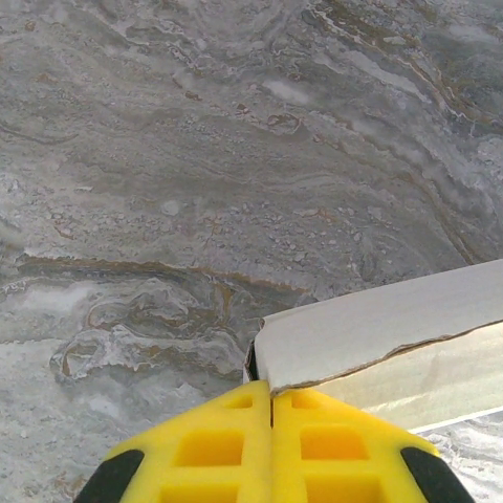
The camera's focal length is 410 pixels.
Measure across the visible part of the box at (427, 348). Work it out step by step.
Real size: about 3.9 cm
Endpoints: (412, 280), (445, 424)
Size in the image = sqrt((445 - 412)^2 + (424 - 280)^2) = 148 px
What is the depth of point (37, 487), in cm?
19.7
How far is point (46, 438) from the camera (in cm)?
20.4
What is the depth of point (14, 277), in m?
0.229
